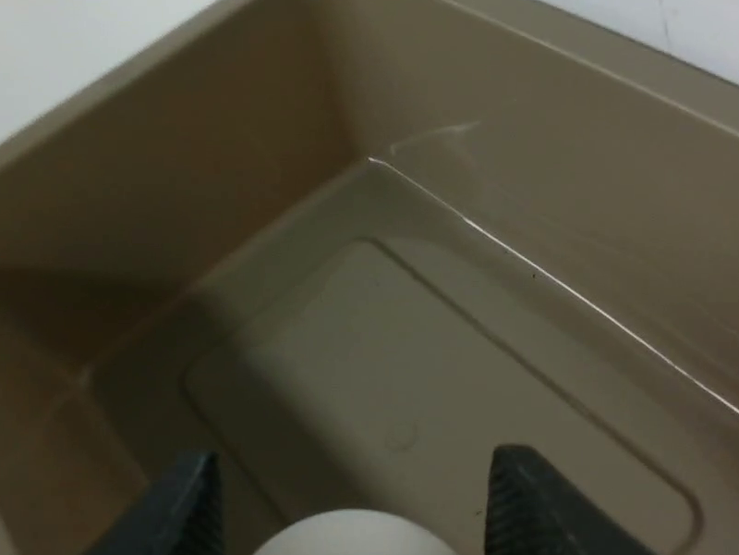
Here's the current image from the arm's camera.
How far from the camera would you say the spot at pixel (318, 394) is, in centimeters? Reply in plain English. That's 31.3cm.
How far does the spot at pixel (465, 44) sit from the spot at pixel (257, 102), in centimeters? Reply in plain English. approx 9.7cm
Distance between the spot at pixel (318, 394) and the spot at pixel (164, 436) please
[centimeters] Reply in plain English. Around 6.1cm.
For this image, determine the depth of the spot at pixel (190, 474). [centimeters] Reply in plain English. It's 10.4cm away.
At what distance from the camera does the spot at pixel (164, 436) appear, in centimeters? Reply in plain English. 31.6cm or so.
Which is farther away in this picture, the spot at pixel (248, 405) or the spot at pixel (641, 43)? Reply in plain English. Probably the spot at pixel (248, 405).
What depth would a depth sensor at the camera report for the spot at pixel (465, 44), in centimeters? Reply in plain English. Around 29.7cm.
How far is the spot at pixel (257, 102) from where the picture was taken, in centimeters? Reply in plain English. 35.1cm or so.
